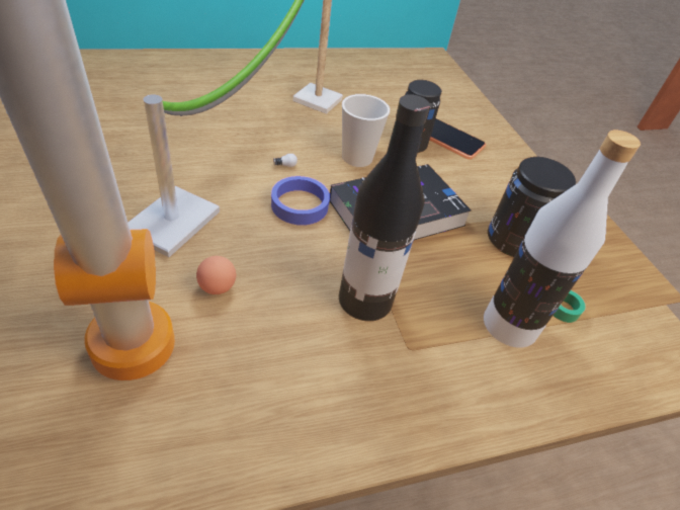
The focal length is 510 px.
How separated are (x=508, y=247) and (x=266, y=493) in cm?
49.7

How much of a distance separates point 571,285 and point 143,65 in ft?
3.100

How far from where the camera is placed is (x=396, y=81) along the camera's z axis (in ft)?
3.793

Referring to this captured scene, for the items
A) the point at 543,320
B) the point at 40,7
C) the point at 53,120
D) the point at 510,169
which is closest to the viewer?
the point at 40,7

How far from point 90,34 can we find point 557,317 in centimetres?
106.4

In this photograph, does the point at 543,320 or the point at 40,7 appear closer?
the point at 40,7

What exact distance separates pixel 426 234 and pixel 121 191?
0.483 meters

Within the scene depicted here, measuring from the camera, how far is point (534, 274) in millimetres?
586

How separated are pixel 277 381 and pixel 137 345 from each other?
0.164 metres

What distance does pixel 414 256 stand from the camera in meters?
0.770

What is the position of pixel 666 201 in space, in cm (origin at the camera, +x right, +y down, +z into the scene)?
(144.8, -23.5, 224.8)

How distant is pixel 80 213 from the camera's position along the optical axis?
407mm

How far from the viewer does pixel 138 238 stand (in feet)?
1.603

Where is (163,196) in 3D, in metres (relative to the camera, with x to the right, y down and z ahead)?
(-0.247, -0.081, 0.709)

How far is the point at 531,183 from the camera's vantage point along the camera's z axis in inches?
27.72

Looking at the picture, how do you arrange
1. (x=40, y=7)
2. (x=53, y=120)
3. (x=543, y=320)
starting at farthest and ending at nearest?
(x=543, y=320) > (x=53, y=120) > (x=40, y=7)

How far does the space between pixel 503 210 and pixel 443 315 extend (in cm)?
19.3

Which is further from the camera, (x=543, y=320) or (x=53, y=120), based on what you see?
(x=543, y=320)

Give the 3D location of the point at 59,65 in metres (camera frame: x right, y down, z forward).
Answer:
(-0.176, -0.119, 0.318)

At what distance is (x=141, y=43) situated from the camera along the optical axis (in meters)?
1.111

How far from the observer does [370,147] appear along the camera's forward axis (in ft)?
2.892

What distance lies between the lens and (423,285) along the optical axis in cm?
73.1
